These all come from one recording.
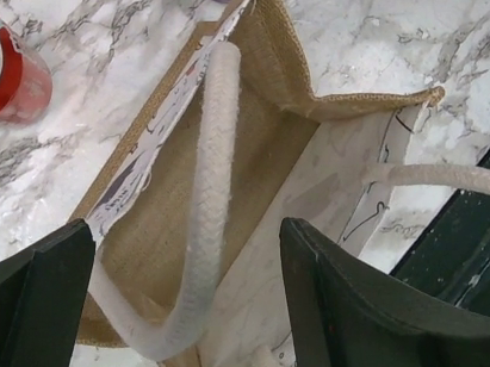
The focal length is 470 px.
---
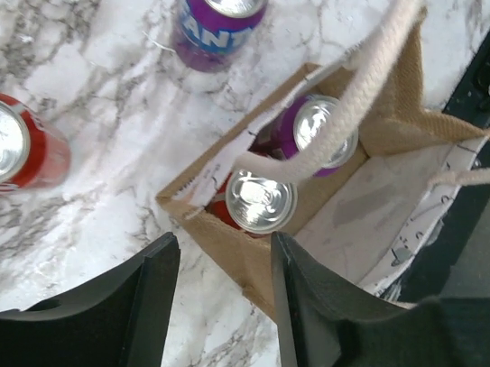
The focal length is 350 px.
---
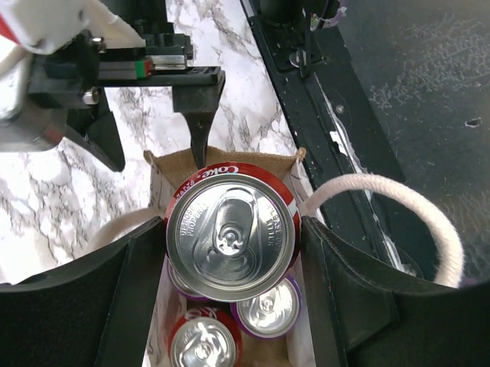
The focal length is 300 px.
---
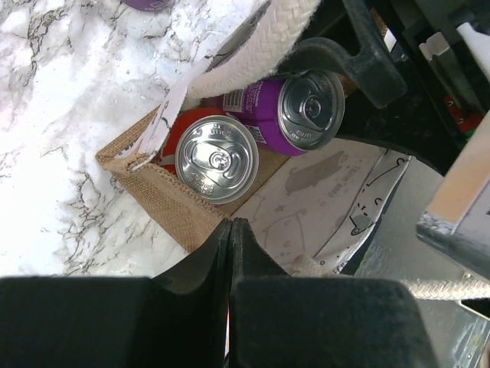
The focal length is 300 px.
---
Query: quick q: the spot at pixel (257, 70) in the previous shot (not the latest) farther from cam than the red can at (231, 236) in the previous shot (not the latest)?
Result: yep
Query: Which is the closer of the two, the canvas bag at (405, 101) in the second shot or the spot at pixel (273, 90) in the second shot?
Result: the canvas bag at (405, 101) in the second shot
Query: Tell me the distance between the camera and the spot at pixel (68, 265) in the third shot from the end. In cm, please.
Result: 32.0 cm
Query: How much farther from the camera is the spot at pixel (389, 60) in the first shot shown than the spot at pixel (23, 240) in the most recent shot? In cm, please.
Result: 16.2 cm
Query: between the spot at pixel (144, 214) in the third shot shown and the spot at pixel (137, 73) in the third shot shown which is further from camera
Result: the spot at pixel (144, 214) in the third shot shown
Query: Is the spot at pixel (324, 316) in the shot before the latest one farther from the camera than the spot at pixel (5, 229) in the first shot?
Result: nope
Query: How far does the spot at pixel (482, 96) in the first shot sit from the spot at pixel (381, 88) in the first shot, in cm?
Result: 9.4 cm
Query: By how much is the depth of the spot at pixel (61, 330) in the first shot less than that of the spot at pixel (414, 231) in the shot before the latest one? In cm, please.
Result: 27.4 cm
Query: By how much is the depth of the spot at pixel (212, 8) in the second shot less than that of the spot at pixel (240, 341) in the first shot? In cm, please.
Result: 3.9 cm
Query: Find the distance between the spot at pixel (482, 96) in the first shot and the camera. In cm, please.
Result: 42.1 cm
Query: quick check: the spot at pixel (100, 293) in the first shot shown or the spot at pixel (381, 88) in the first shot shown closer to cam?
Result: the spot at pixel (100, 293) in the first shot shown
